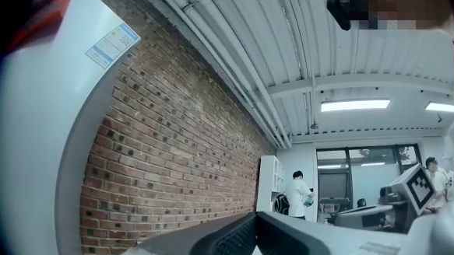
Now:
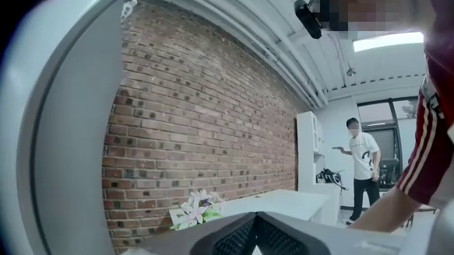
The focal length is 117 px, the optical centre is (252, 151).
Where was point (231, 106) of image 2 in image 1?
[204, 148]
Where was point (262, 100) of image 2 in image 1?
[233, 143]
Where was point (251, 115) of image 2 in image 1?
[220, 157]
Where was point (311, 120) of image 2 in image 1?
[273, 163]
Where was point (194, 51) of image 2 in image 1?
[180, 90]
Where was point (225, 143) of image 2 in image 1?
[193, 183]
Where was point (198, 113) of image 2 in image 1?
[173, 154]
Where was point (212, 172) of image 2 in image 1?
[178, 209]
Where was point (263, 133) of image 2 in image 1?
[228, 173]
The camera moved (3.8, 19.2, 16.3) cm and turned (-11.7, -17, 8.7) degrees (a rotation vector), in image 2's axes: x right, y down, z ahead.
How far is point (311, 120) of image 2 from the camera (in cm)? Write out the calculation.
Match in image 1: (273, 163)
Lens distortion: too large to triangulate
Estimated depth ≈ 166.6 cm
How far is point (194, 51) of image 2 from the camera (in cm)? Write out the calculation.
Match in image 1: (180, 90)
Lens distortion: too large to triangulate
Estimated depth ≈ 73.8 cm
